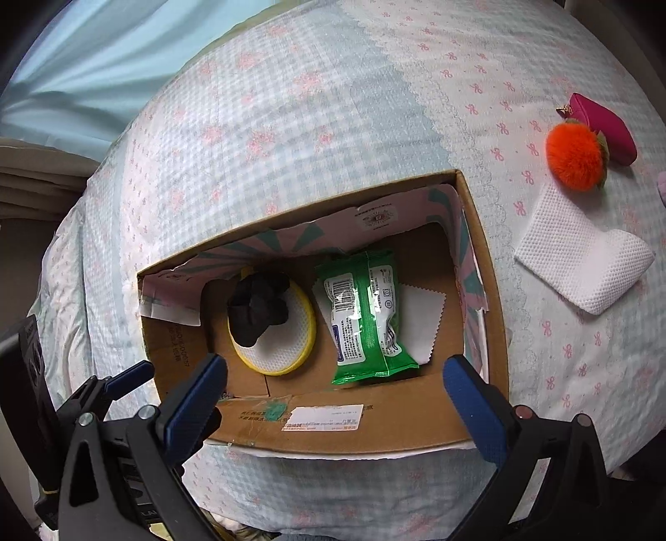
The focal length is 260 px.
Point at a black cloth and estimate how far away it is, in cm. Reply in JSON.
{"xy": [261, 308], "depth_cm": 22.2}
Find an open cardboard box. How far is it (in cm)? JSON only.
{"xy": [486, 291], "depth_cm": 12.5}
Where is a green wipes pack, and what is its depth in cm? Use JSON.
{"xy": [366, 316], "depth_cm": 20.5}
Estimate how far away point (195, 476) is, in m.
0.344
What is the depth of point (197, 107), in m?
0.330
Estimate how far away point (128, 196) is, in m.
0.401
